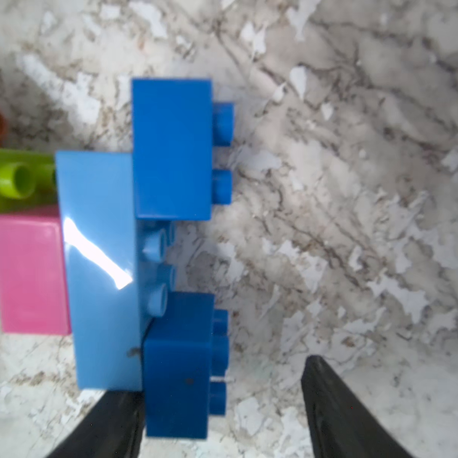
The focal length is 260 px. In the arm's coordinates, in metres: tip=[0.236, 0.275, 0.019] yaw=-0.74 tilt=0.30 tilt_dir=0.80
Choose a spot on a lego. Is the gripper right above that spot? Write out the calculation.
Lego: pixel (25, 234)
Going straight down, the gripper lands at: (221, 374)
Offset right in the picture ~ -0.051 m
Offset up in the picture ~ 0.053 m
Picture right, in the arm's axes = (cos(yaw), sin(yaw)) = (cos(-0.74), sin(-0.74)) = (0.738, -0.674)
Picture up, in the arm's axes = (-sin(yaw), cos(yaw)) = (0.674, 0.738)
Move = offset right * picture right + offset up * picture up = -0.051 * (0.738, -0.674) + 0.053 * (0.674, 0.738) = (-0.002, 0.073) m
Goal = tip + move = (0.236, 0.275) + (-0.002, 0.073) = (0.234, 0.348) m
Distance to move = sqrt((-0.002)**2 + 0.073**2) = 0.073 m
Lined up (within 0.02 m)? 0.073 >= 0.02, so no
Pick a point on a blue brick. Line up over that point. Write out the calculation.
Blue brick: pixel (186, 341)
Going straight down, the gripper lands at: (221, 374)
Offset right in the picture ~ -0.011 m
Offset up in the picture ~ 0.024 m
Picture right, in the arm's axes = (cos(yaw), sin(yaw)) = (cos(-0.74), sin(-0.74)) = (0.738, -0.674)
Picture up, in the arm's axes = (-sin(yaw), cos(yaw)) = (0.674, 0.738)
Move = offset right * picture right + offset up * picture up = -0.011 * (0.738, -0.674) + 0.024 * (0.674, 0.738) = (0.008, 0.025) m
Goal = tip + move = (0.236, 0.275) + (0.008, 0.025) = (0.244, 0.300) m
Distance to move = sqrt(0.008**2 + 0.025**2) = 0.026 m
Already lined up (within 0.02 m)? 0.026 >= 0.02, so no
